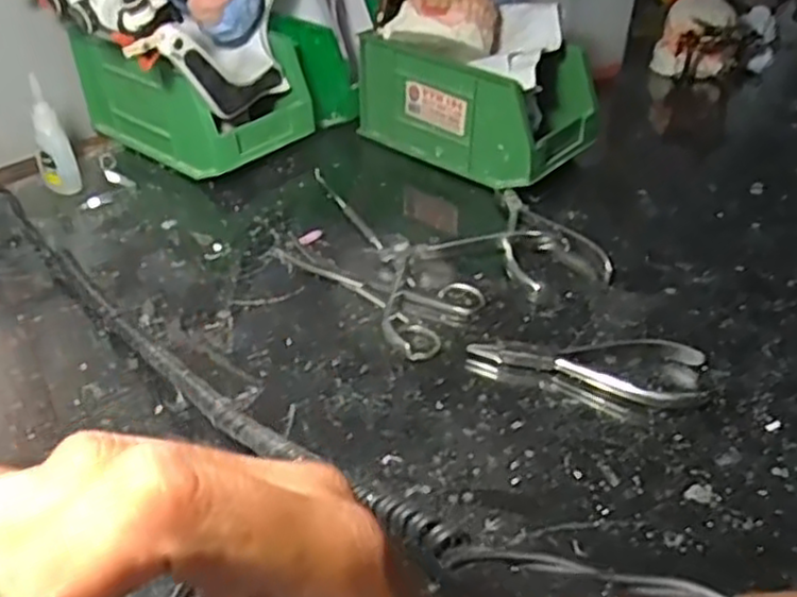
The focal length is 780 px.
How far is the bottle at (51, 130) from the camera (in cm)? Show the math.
Edge pixels: (29, 72), (70, 195)
True span parallel to the image plane ≈ 9.2 cm
Span in the image = √((70 - 29)² + (195 - 72)²) = 130 px
Distance = focal length · true span / span in the image = 780 · 9.2 / 130 = 55.2 cm
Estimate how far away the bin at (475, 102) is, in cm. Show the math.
Edge pixels: (360, 106), (598, 118)
True span parallel to the image plane ≈ 19.2 cm
Span in the image = √((598 - 360)² + (118 - 106)²) = 238 px
Distance = focal length · true span / span in the image = 780 · 19.2 / 238 = 62.9 cm
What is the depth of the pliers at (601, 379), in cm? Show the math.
Edge pixels: (468, 354), (705, 355)
True span parallel to the image plane ≈ 13.1 cm
Span in the image = √((705 - 468)² + (355 - 354)²) = 237 px
Distance = focal length · true span / span in the image = 780 · 13.1 / 237 = 43.1 cm
